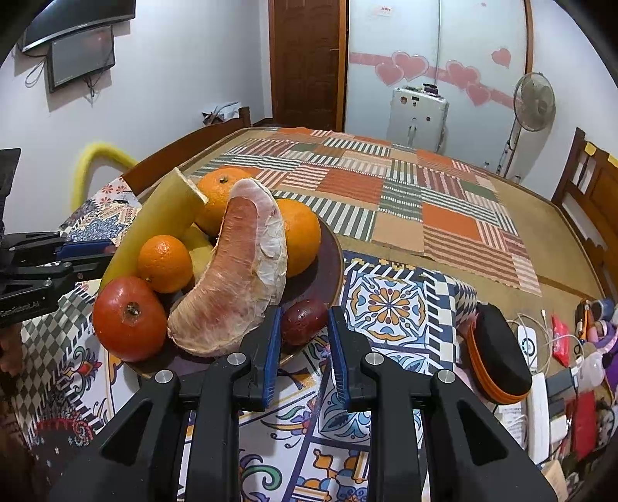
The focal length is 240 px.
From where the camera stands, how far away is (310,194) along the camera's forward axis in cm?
63.9

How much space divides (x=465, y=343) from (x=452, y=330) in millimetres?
227

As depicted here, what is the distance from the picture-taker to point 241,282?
0.114 meters

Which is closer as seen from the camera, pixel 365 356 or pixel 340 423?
pixel 365 356

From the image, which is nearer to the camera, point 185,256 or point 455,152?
point 185,256

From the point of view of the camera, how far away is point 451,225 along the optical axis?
549 mm

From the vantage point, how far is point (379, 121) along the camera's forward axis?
163.7cm

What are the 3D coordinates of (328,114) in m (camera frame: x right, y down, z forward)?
(0.288, -1.523, 2.233)

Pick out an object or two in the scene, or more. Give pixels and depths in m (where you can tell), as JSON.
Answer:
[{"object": "pomelo wedge", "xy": [240, 286], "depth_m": 0.114}, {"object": "orange-trimmed black case", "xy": [498, 351]}]

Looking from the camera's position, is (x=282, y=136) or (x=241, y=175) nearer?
(x=241, y=175)

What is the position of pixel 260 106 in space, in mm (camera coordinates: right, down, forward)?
(-468, -1718, 2332)

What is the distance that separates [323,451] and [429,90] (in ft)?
5.924

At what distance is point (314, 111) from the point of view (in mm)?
2267

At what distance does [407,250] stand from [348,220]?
154 millimetres

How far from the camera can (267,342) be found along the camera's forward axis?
8.7 centimetres

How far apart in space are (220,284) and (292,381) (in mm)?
73

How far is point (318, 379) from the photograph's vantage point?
0.132 metres

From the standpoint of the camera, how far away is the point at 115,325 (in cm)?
8.9
